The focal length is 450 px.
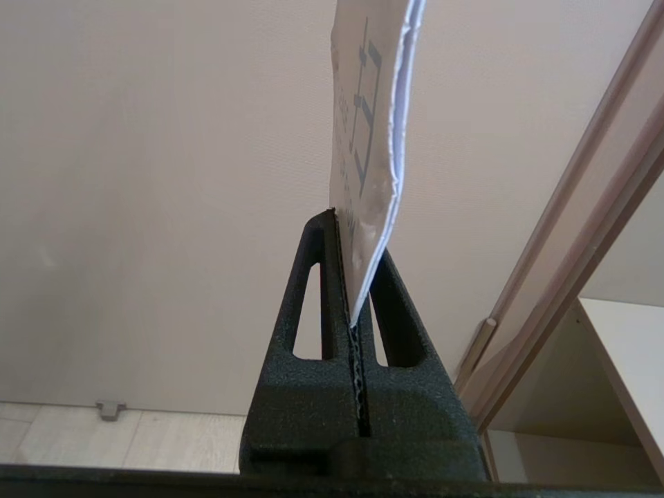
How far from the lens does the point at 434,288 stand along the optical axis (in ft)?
1.963

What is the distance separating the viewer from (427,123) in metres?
0.450

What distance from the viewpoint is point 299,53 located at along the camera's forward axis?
0.403 metres

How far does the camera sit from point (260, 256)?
558 millimetres

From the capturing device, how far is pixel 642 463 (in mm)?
775

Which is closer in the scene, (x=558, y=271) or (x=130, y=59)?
(x=130, y=59)

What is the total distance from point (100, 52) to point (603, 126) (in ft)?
1.601

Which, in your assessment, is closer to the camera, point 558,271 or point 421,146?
point 421,146

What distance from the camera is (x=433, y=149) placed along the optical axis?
0.470 m

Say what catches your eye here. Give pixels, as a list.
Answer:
- sign (370, 131)

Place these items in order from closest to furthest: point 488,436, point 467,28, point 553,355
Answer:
point 467,28
point 553,355
point 488,436

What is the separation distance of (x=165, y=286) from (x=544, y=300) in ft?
1.657

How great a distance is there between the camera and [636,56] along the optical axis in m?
0.414

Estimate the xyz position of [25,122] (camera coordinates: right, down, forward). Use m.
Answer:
(-0.319, -0.132, 0.434)

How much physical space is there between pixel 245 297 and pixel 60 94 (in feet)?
1.064

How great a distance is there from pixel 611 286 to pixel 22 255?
2.437 ft

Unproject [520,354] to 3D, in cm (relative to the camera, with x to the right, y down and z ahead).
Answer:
(27.7, 15.6, 67.7)

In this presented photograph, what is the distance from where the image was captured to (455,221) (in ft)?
1.739
